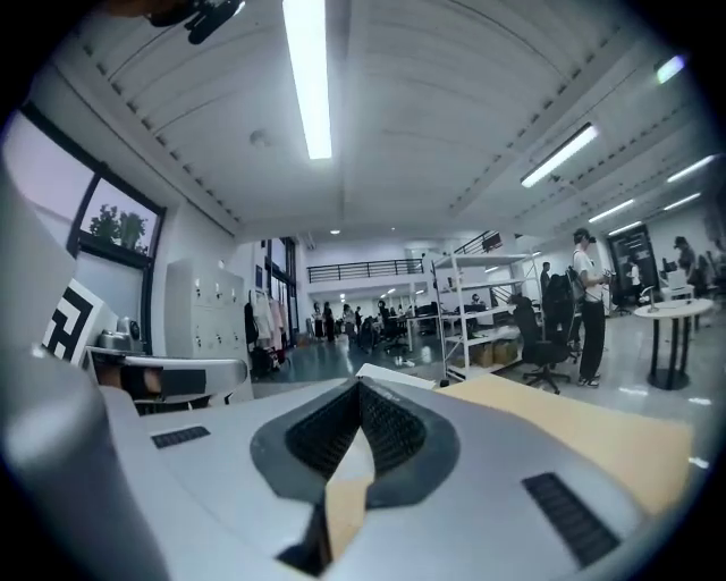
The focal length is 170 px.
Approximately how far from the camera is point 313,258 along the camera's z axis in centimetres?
463.0

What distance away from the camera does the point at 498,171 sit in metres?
1.535

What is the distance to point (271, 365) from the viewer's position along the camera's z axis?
2588 mm

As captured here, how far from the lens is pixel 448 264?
248.2cm

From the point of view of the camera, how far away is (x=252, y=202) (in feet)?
6.403

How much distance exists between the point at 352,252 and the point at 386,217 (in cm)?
221.0

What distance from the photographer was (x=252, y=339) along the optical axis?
2.305 metres

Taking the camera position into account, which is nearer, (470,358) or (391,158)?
(391,158)

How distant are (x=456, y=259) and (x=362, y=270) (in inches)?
110.44

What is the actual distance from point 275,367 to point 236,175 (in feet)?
9.643

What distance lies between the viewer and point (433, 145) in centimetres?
141.6

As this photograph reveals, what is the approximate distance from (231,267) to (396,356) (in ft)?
10.681

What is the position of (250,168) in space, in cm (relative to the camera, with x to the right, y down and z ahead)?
(-121.0, -134.8, 141.4)

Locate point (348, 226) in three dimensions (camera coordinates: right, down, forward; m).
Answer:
(-0.209, -1.035, 2.546)

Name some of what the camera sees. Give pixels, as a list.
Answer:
- tissue [354,451]

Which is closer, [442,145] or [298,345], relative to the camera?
[442,145]

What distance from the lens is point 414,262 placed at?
4841mm

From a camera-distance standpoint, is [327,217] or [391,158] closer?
[391,158]
